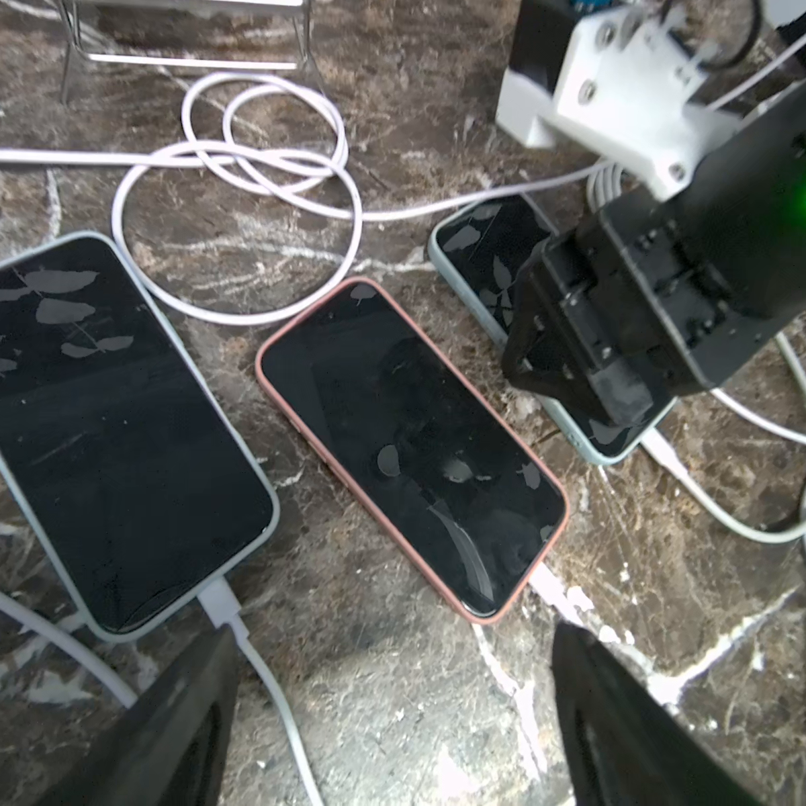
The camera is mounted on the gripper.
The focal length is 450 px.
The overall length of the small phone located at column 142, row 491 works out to 0.15 metres.
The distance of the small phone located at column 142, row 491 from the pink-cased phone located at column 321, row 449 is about 0.07 metres.
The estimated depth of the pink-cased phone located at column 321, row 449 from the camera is 0.19 metres.
